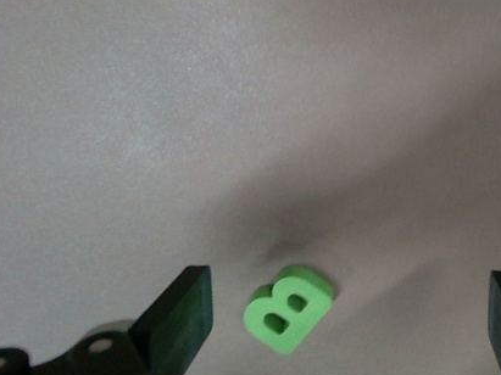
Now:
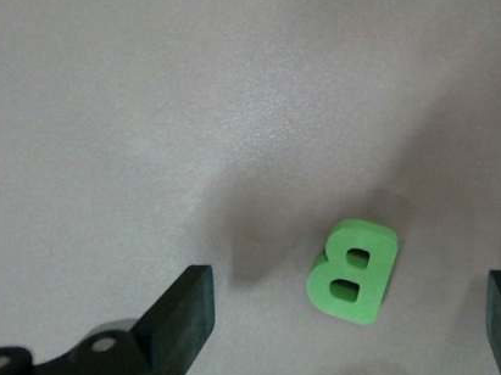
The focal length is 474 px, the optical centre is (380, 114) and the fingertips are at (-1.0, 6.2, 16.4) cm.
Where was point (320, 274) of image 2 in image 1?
[260, 305]
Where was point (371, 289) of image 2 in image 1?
[297, 328]
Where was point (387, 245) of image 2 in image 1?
[323, 300]
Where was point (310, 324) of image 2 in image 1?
[236, 339]
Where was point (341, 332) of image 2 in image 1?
[260, 353]
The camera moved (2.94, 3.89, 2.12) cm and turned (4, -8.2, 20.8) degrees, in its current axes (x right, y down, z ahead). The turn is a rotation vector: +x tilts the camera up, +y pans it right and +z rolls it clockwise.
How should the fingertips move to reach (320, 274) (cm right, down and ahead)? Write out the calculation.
Match in image 1: (260, 305)
Lens distortion: small
With the camera's turn undone = (260, 305) rotated by (-4, 8.2, -20.8) degrees = (408, 360)
Parallax in x = 408 − 320 = 88 px
Pixels from centre = 408 − 380 = 28 px
Depth = (focal length × move right − pixels from centre × move ahead) / parallax = (474 × 2.94 − 28 × 2.12) / 88 = (1393.56 − 59.36) / 88 = 1334.2 / 88 = 15.2 cm
Right of the camera = (x − centre x) × depth / focal length = (320 − 380) × 15.2 / 474 = -1.9 cm
Down from the camera = (y − centre y) × depth / focal length = (274 − 114) × 15.2 / 474 = 5.1 cm
Offset = (right, down, depth) − fingertips = (-1.9, 5.1, 15.2) − (-1.0, 6.2, 16.4) = (-0.9, -1.1, -1.2) cm
Between the fingers? maybe
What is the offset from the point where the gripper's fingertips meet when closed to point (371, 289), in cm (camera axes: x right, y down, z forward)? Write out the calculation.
Match in image 1: (297, 328)
Lens distortion: small
With the camera's turn undone = (297, 328) rotated by (-4, 8.2, -20.8) degrees = (452, 372)
Parallax in y = 372 − 289 = 83 px
Pixels from centre = 372 − 114 = 258 px
Depth = (focal length × move down − pixels from centre × move ahead) / parallax = (474 × 3.89 − 258 × 2.12) / 83 = (1843.86 − 546.96) / 83 = 1296.9 / 83 = 15.6 cm
Right of the camera = (x − centre x) × depth / focal length = (371 − 380) × 15.6 / 474 = -0.3 cm
Down from the camera = (y − centre y) × depth / focal length = (289 − 114) × 15.6 / 474 = 5.8 cm
Offset = (right, down, depth) − fingertips = (-0.3, 5.8, 15.6) − (-1.0, 6.2, 16.4) = (0.7, -0.4, -0.8) cm
Between the fingers? yes
